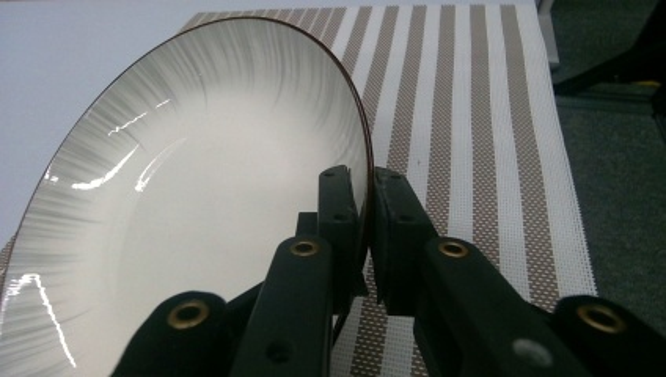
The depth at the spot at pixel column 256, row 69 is 15.5 centimetres.
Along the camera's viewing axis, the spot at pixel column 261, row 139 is 16.3 centimetres out.
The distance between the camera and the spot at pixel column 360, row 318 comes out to 14.3 centimetres.
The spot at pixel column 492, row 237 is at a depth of 15.7 centimetres.
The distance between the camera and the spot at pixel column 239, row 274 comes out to 15.5 centimetres.
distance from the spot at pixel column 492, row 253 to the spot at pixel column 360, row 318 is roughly 6.5 centimetres
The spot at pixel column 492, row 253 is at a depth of 15.2 centimetres.
